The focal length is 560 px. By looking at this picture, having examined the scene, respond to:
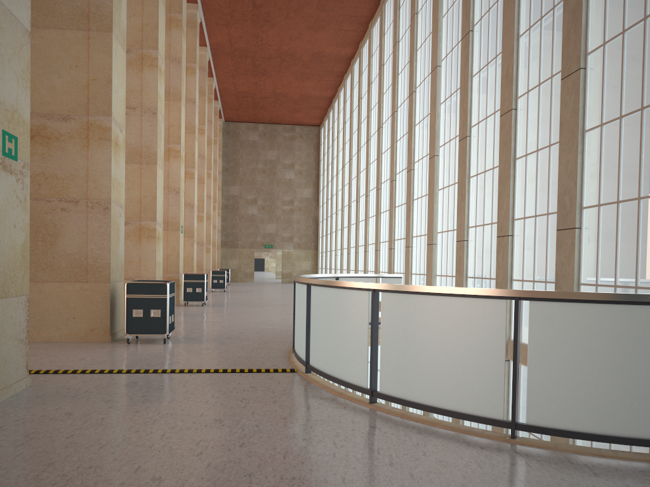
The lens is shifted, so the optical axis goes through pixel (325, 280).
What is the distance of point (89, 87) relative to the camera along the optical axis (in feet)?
45.4

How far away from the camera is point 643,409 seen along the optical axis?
6030 millimetres

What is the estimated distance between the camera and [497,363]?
6.69 metres

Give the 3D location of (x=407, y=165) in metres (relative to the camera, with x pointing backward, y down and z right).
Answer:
(-26.11, -5.33, 3.85)

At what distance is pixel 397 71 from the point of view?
93.7 ft

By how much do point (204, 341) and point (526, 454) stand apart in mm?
9901

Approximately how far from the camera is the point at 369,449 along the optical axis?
617 cm

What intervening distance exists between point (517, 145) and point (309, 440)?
12001mm

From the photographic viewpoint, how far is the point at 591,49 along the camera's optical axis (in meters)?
12.2

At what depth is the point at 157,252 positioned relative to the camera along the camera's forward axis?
2085cm

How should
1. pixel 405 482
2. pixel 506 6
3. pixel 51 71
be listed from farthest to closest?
pixel 506 6
pixel 51 71
pixel 405 482

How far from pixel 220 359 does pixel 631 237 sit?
8492 millimetres

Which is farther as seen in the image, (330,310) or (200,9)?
(200,9)

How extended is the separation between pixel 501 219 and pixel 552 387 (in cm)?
1049

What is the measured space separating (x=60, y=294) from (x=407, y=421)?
33.3 feet

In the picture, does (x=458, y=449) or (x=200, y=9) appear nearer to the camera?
(x=458, y=449)

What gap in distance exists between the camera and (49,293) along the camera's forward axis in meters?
13.8

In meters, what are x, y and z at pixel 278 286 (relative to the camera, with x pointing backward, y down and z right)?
(-52.45, 0.56, -4.30)

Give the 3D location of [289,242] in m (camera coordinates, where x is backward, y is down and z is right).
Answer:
(-61.83, -4.16, -3.88)

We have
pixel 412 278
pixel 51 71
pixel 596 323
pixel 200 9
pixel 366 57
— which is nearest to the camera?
pixel 596 323

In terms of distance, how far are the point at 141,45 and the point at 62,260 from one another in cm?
1024

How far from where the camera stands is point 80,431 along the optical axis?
661cm
